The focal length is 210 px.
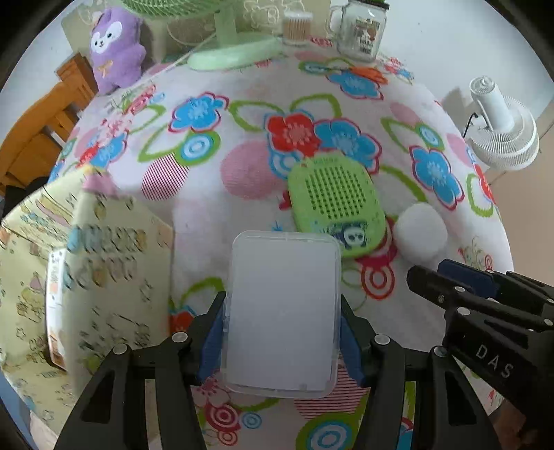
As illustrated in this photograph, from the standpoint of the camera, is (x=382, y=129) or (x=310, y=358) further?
(x=382, y=129)

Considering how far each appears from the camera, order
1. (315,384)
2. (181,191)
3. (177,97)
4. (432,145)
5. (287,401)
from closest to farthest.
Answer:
(315,384)
(287,401)
(181,191)
(432,145)
(177,97)

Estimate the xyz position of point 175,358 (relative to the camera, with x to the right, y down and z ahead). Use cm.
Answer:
(-3.8, 4.2, 6.2)

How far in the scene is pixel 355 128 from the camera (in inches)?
7.77

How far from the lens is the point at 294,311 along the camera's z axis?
0.097 m

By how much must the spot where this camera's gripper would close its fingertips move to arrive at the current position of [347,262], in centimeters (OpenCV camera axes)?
(5.2, -1.9, 2.3)

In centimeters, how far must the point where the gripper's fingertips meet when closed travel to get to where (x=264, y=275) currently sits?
3.3

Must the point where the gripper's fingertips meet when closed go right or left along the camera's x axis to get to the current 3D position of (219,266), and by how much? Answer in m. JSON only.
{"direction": "left", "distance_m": 0.044}

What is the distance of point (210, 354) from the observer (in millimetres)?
75

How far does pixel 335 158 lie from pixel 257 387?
0.180 metres

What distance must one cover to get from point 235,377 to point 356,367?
0.056 meters

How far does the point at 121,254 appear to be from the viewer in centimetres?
8.9

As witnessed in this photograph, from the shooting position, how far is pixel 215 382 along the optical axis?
0.413ft

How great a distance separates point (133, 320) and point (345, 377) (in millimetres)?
144

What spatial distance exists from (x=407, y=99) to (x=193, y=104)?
0.309 metres

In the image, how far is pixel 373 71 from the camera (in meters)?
0.250

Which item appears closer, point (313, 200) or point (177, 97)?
point (313, 200)

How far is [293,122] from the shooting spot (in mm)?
198

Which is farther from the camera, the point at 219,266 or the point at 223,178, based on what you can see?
the point at 223,178

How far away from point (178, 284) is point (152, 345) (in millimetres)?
55

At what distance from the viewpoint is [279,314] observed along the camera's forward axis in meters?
0.096

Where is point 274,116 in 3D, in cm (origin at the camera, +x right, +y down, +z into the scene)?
(-0.5, -13.6, 20.2)

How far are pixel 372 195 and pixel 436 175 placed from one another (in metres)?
0.106

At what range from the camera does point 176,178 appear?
0.178 m

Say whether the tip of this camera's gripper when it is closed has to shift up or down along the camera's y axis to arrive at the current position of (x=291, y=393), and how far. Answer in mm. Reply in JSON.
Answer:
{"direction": "down", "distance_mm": 38}

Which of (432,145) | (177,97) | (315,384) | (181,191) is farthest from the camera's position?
(177,97)

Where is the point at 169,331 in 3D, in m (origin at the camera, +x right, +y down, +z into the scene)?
(-0.082, 0.068, 0.134)
